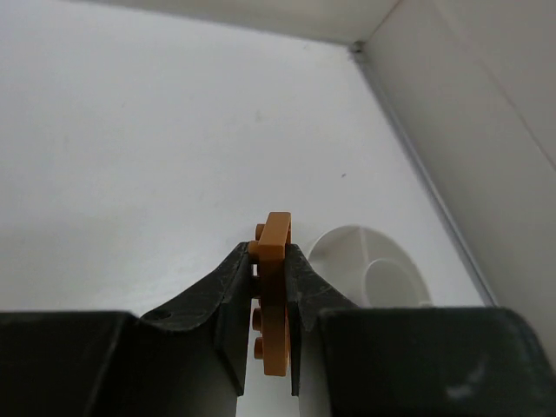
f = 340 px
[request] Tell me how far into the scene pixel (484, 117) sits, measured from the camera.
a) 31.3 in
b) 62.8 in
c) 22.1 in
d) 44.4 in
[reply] c
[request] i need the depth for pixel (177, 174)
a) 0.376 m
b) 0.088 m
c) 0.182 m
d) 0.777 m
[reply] a
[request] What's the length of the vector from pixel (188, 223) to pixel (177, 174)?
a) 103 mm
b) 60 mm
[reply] b
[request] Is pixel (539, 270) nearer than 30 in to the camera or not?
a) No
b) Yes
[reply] b
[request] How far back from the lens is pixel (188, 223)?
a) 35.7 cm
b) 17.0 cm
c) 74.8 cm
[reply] a
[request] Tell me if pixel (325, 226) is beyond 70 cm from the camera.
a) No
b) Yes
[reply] a
